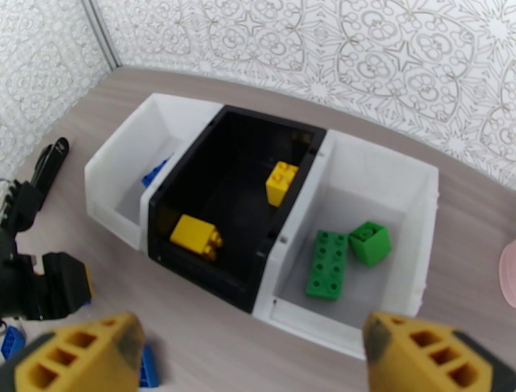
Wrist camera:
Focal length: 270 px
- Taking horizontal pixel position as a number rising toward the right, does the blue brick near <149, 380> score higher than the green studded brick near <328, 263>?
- no
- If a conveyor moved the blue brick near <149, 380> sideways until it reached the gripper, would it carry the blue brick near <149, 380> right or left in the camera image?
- right
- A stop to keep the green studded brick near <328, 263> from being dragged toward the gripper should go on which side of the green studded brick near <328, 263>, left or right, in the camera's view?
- left
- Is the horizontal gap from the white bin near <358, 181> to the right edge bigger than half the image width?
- no
